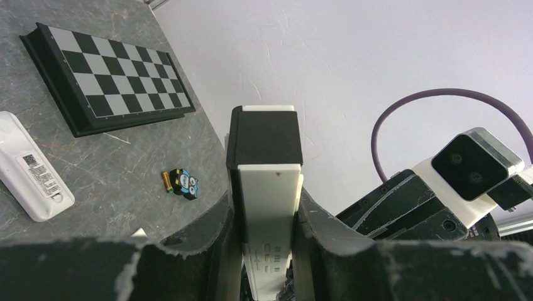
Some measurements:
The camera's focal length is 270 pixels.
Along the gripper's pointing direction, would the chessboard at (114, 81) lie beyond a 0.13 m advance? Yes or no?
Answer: Yes.
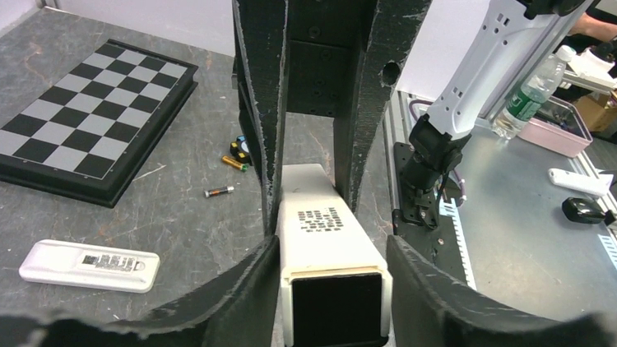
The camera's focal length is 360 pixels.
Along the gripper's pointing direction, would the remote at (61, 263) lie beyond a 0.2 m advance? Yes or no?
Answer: No.
